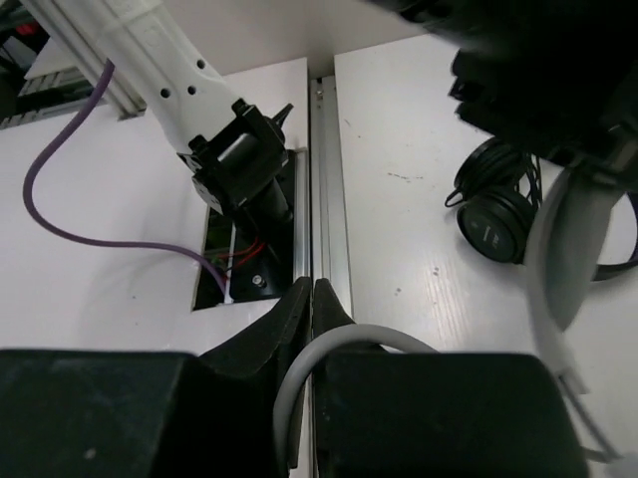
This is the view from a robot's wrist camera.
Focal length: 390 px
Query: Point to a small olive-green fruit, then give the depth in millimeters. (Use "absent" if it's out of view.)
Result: absent
Query: Find a metal rail. Give the pixel, then the depth in millimeters. (Use "absent" if it's out of view.)
Result: <329, 179>, 474 millimeters
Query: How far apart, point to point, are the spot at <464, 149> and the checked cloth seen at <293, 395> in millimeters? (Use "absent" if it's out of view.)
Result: absent
